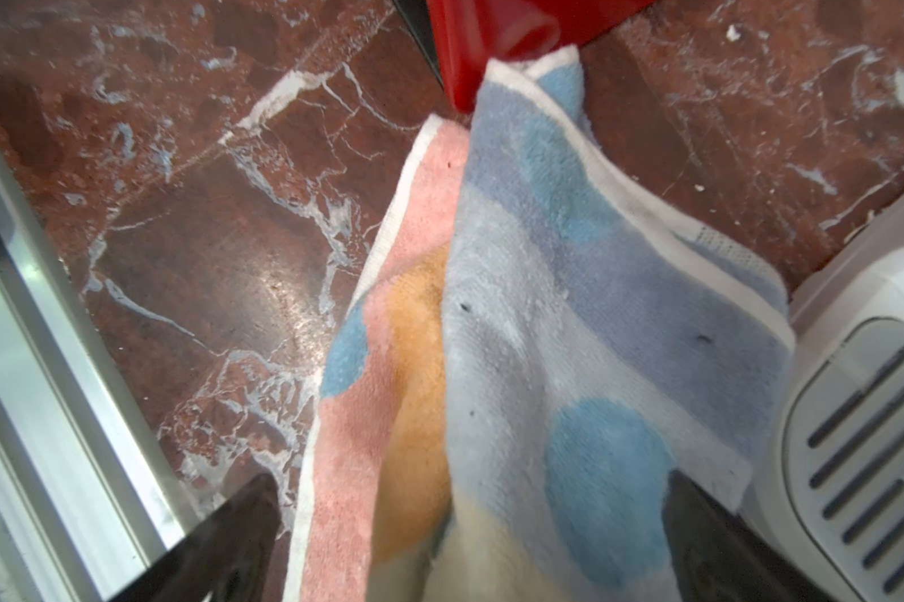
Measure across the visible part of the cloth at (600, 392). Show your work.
Physical size: about 14.0 cm
Edges: (355, 294), (756, 455)
Size in pixels = sqrt((756 - 355)^2 + (455 - 294)^2) = 432 px
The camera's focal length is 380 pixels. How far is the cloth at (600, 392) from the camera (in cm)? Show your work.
Depth = focal length * physical size / size in pixels = 380 * 14.0 / 432 = 12.3 cm
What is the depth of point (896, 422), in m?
0.127
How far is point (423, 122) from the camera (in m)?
0.165
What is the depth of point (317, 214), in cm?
16.2
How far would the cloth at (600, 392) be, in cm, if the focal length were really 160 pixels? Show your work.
Depth = focal length * physical size / size in pixels = 160 * 14.0 / 432 = 5.2 cm
